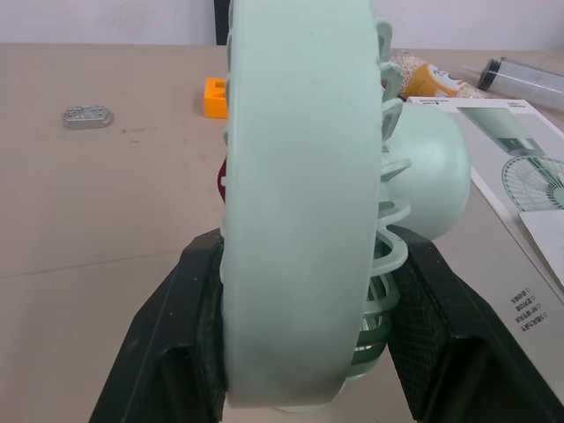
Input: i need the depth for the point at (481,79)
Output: around 53.7 cm
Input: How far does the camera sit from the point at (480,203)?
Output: around 26.1 cm
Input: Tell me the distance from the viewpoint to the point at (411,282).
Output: around 6.9 cm
